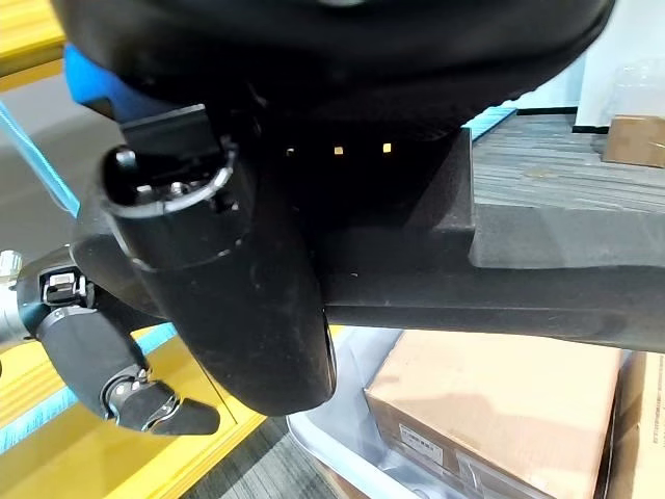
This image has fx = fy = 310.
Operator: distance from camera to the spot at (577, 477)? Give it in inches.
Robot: 13.1
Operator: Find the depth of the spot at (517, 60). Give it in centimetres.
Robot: 4.7
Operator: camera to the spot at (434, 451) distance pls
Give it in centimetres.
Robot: 43.8
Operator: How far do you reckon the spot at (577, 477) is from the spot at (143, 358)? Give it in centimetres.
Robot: 43.6
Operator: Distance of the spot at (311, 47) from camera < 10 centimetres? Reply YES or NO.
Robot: YES.
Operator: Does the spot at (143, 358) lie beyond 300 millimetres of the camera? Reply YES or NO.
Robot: NO.
